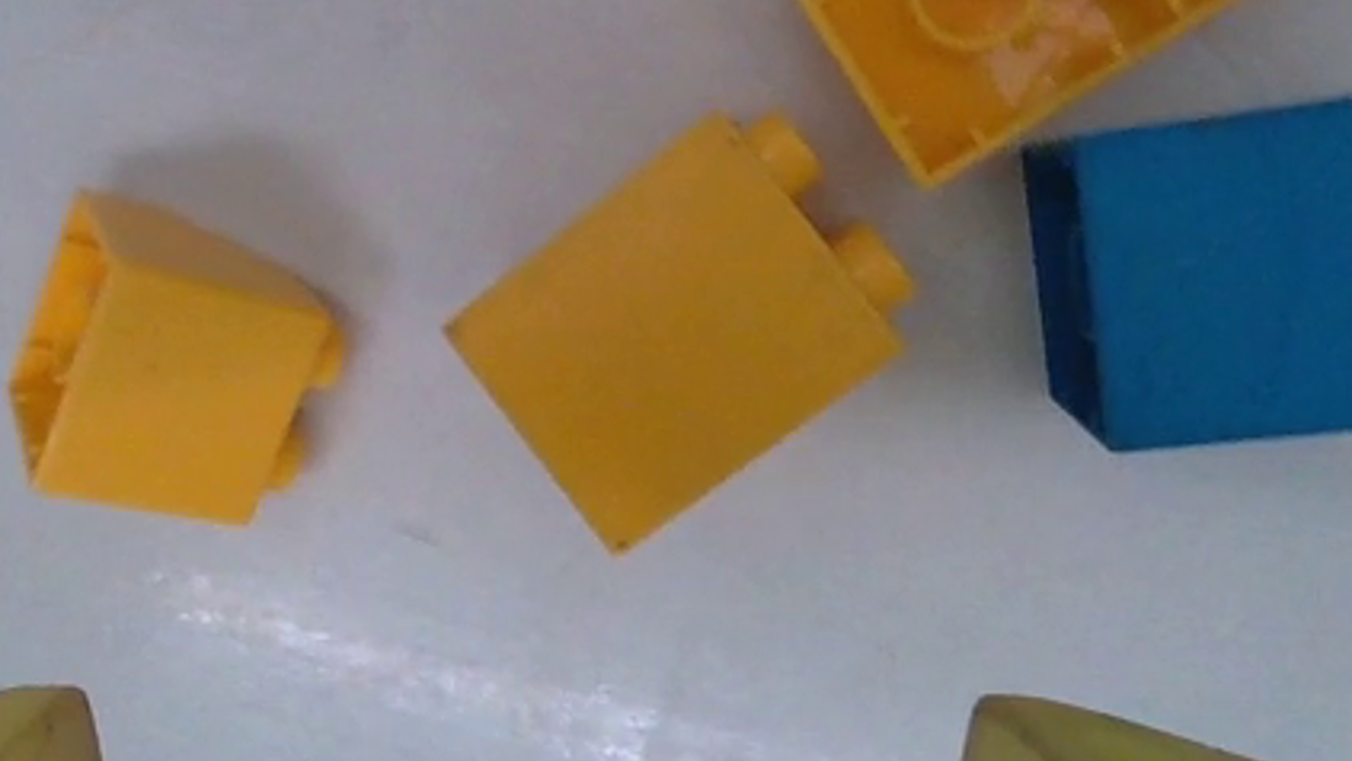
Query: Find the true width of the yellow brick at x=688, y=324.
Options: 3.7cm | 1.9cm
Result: 3.7cm
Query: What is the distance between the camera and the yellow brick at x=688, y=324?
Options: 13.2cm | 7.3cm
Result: 13.2cm
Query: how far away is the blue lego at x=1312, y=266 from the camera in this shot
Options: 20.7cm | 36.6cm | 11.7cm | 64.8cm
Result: 11.7cm
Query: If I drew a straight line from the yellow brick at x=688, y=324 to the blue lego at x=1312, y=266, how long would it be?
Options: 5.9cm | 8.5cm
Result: 5.9cm
